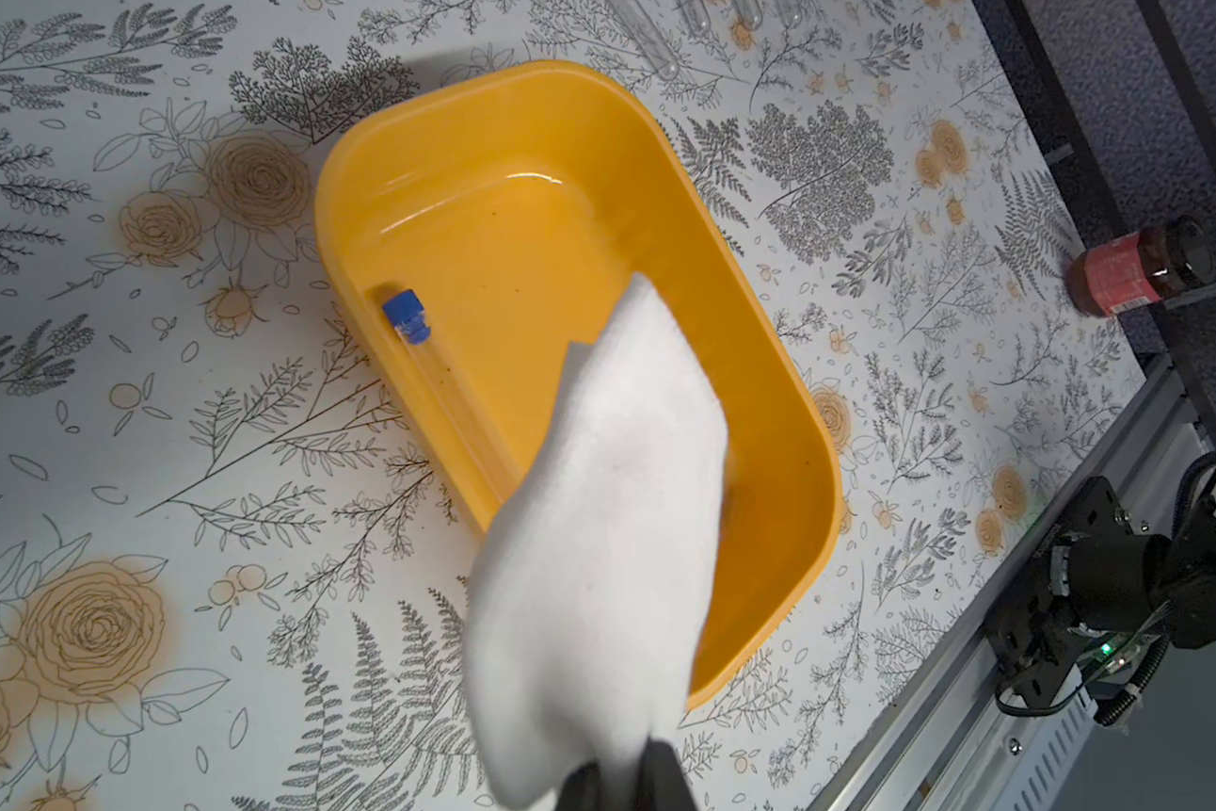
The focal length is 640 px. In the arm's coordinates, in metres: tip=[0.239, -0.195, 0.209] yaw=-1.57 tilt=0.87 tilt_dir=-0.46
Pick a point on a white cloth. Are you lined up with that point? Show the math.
White cloth: pixel (633, 454)
Going straight down, the gripper lands at: (397, 669)
Gap right in the picture ≈ 0.002 m
Gap up in the picture ≈ 0.045 m
Picture right, in the arm's axes = (cos(yaw), sin(yaw)) = (cos(-1.57), sin(-1.57)) = (0.001, -1.000)
Picture up, in the arm's axes = (-sin(yaw), cos(yaw)) = (1.000, 0.001)
Move = gap right × picture right + gap up × picture up = 0.002 × (0.001, -1.000) + 0.045 × (1.000, 0.001) = (0.045, -0.002) m
New position = tip + move = (0.239, -0.195) + (0.045, -0.002) = (0.284, -0.197) m
Length of the move = √(0.045² + (-0.002)²) = 0.045 m
Lined up (within 0.02 m)? 0.045 ≥ 0.02, so no
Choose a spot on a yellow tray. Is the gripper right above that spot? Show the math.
Yellow tray: pixel (507, 191)
Going straight down, the gripper lands at: (397, 669)
Gap right in the picture ≈ 0.033 m
Gap up in the picture ≈ 0.211 m
Picture right, in the arm's axes = (cos(yaw), sin(yaw)) = (cos(-1.57), sin(-1.57)) = (0.001, -1.000)
Picture up, in the arm's axes = (-sin(yaw), cos(yaw)) = (1.000, 0.001)
Move = gap right × picture right + gap up × picture up = 0.033 × (0.001, -1.000) + 0.211 × (1.000, 0.001) = (0.211, -0.033) m
New position = tip + move = (0.239, -0.195) + (0.211, -0.033) = (0.450, -0.228) m
Length of the move = √(0.211² + (-0.033)²) = 0.214 m
Lined up (within 0.02 m)? 0.214 ≥ 0.02, so no
